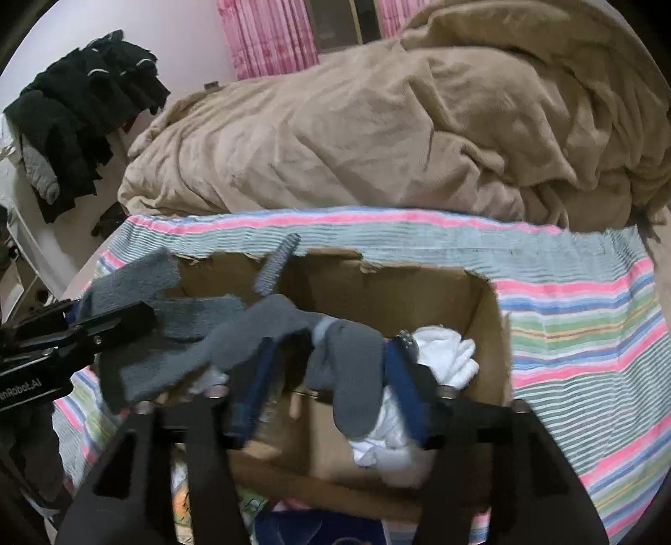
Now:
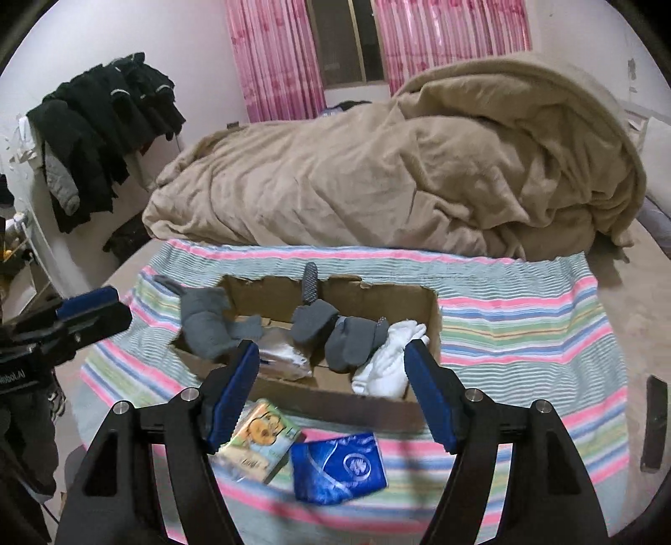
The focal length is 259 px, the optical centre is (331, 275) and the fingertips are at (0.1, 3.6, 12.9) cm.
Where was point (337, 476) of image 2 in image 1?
out of view
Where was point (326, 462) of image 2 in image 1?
[306, 543]
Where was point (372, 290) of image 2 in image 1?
[380, 276]
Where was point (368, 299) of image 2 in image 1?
[375, 290]
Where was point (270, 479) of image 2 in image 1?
out of view
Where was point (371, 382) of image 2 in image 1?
[385, 453]
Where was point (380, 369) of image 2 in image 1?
[400, 435]
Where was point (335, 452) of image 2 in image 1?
[320, 533]
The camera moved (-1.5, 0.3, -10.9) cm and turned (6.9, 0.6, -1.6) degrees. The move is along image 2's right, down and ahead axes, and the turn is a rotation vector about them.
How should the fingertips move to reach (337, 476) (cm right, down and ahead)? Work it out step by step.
Match in image 1: out of view, so can't triangulate
Estimated depth ~ 15.7 cm
Right of the camera ~ 0.5 cm
Down from the camera ~ 15.7 cm
From the fingertips = (right, down, depth) - fingertips = (0.5, 15.7, 15.7) - (0.1, 3.6, 12.9) = (0.4, 12.1, 2.8) cm
Would closing now pinch that exact spot? no
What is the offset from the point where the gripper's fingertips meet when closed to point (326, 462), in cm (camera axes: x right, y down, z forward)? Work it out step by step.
Match in image 1: (306, 543)
Lens distortion: too large to triangulate
Estimated depth ~ 16.9 cm
Right of the camera ~ -0.4 cm
Down from the camera ~ 15.1 cm
From the fingertips = (right, down, depth) - fingertips = (-0.4, 15.1, 16.9) - (0.1, 3.6, 12.9) = (-0.5, 11.5, 4.0) cm
Would closing now pinch that exact spot? no
